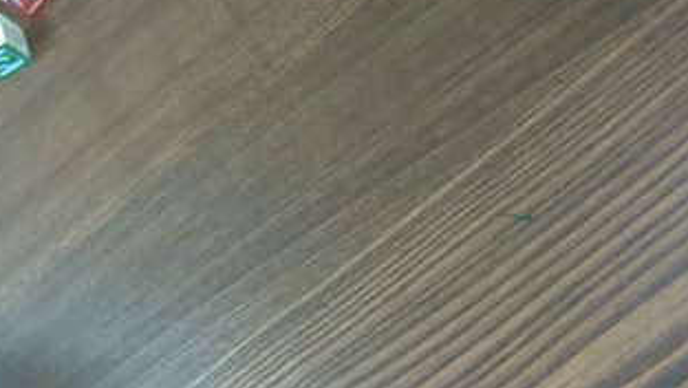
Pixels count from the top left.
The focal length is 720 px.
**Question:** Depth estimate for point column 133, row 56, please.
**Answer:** I'd say 469 millimetres.

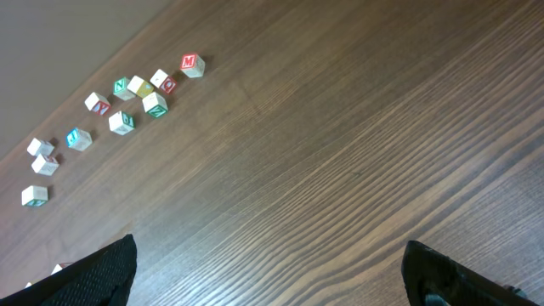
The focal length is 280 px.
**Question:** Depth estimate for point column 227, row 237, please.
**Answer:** I'd say 405 millimetres.

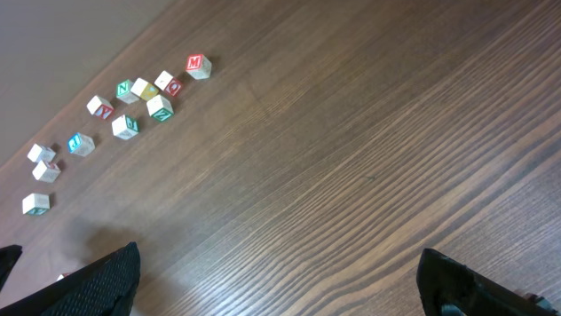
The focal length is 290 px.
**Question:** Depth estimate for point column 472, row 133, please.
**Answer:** I'd say 346 millimetres.

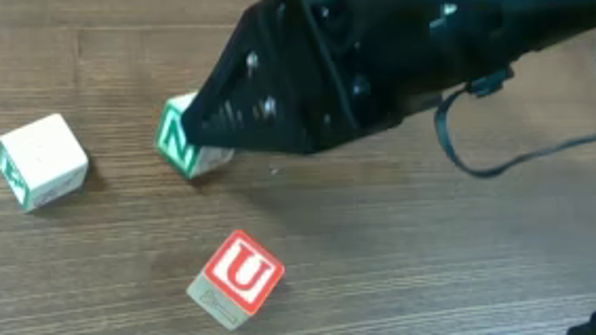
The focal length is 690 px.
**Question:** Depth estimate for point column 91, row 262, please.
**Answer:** I'd say 320 millimetres.

